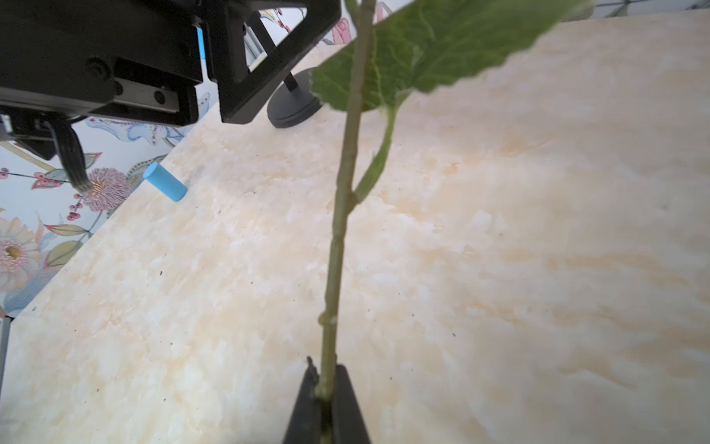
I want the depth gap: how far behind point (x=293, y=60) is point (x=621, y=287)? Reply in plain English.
That's about 0.048 metres.
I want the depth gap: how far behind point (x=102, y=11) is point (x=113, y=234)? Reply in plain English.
That's about 0.377 metres.
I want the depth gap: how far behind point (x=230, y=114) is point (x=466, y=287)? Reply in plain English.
That's about 0.065 metres.
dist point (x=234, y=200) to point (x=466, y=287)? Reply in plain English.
That's roughly 0.292 metres.
